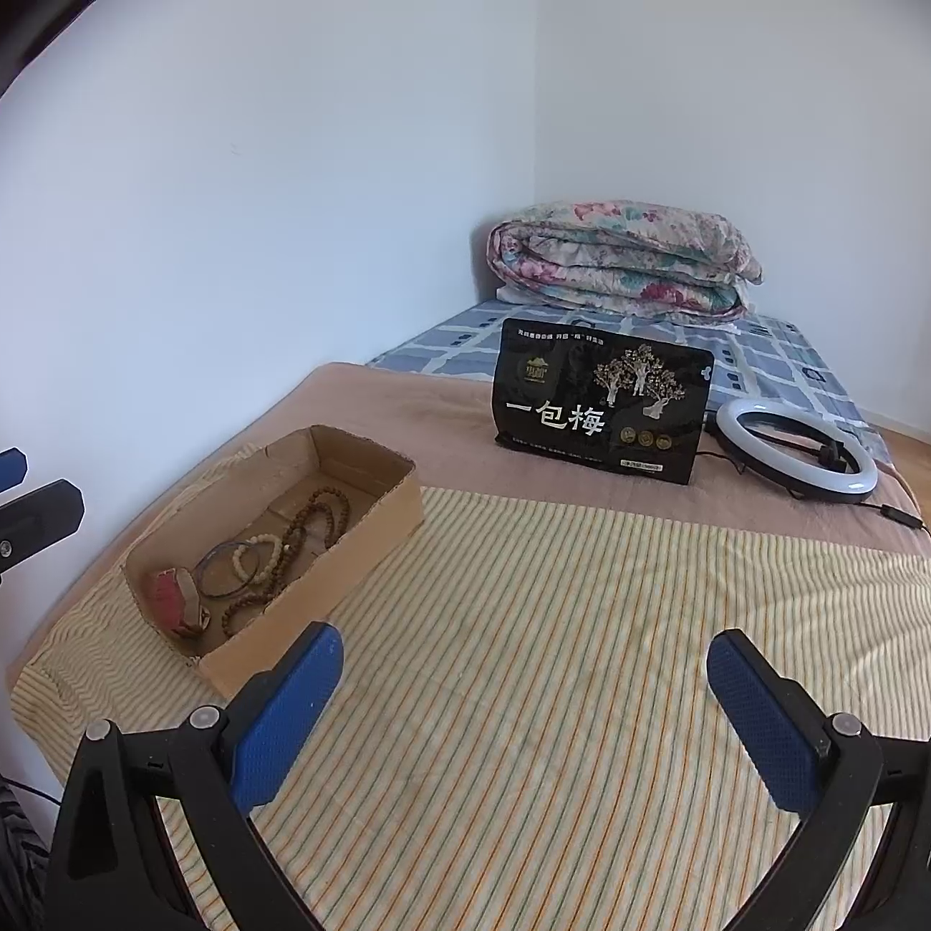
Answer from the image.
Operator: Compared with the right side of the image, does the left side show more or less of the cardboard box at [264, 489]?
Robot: more
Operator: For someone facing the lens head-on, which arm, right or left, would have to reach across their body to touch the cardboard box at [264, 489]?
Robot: left
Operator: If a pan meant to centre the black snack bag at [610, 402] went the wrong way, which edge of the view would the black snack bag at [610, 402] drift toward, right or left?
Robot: right
